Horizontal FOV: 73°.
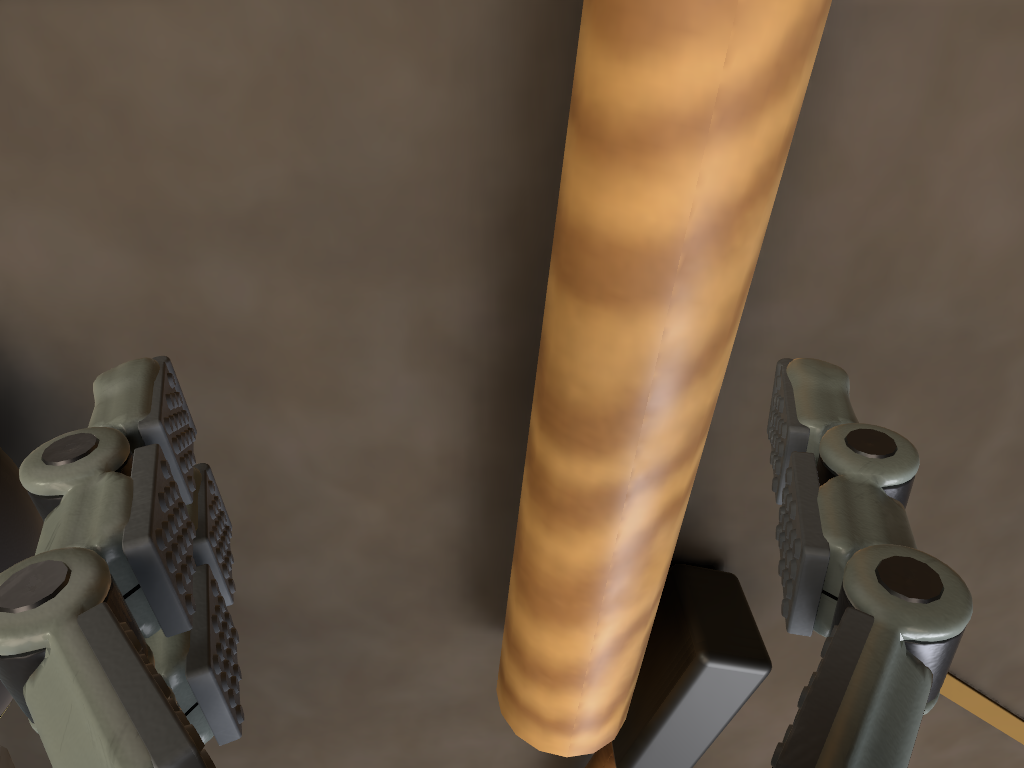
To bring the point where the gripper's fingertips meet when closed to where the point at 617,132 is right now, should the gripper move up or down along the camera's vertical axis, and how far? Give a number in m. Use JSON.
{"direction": "up", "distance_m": 0.080}

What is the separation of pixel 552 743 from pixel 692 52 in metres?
0.304

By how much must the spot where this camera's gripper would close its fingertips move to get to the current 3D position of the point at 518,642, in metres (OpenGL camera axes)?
(0.008, -0.112, -0.175)

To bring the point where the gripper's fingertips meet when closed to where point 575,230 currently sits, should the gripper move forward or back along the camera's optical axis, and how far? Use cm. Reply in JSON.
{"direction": "forward", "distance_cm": 7.6}

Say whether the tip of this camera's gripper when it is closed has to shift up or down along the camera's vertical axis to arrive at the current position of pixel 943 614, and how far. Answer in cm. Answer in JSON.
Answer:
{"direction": "down", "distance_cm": 2.1}

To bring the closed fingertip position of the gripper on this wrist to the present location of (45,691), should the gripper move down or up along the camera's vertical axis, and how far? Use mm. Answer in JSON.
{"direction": "down", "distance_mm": 25}

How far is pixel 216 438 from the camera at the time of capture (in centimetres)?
31.5

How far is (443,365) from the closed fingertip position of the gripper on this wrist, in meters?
0.159

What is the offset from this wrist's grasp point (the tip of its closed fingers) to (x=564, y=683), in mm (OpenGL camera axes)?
(28, -127, -166)

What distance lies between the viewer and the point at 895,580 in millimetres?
89

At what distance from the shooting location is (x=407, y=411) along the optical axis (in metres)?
0.313

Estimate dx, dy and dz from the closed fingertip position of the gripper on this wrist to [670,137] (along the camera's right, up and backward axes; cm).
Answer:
(4.9, 7.6, -4.6)

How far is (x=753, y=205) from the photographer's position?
20.7 centimetres

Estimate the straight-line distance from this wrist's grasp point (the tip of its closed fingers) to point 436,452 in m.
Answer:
0.184

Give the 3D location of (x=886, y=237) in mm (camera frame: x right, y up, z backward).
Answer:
(153, 60, -283)

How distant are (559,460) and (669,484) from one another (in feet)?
0.137

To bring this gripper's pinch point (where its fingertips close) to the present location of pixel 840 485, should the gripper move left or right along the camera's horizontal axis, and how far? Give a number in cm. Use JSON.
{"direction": "right", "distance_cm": 5.6}

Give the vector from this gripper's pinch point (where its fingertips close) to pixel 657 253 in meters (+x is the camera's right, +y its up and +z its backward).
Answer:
(0.049, 0.047, -0.062)

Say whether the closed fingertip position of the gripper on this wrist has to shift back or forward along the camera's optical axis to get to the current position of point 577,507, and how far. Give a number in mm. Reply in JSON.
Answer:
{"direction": "forward", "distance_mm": 117}
